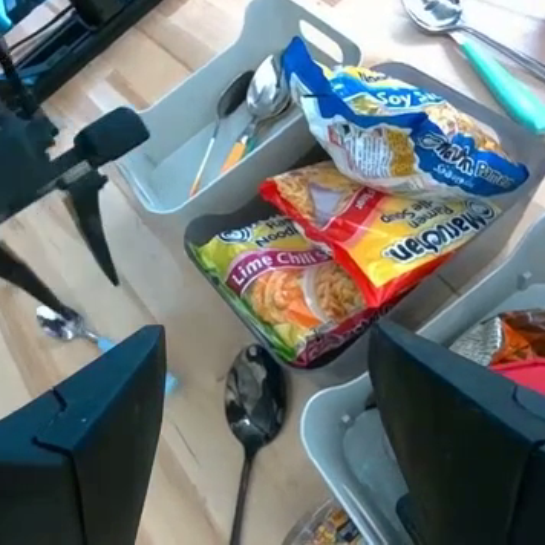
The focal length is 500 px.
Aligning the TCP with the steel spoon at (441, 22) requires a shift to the right.
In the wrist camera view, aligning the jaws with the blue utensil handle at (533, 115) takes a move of 210mm to the right and 31mm up.
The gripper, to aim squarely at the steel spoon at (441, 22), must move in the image up.
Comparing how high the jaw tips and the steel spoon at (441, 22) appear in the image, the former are lower.
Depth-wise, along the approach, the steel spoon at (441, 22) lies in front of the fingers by 376mm.
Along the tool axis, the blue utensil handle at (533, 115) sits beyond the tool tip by 276mm.
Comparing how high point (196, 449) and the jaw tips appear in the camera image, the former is lower.
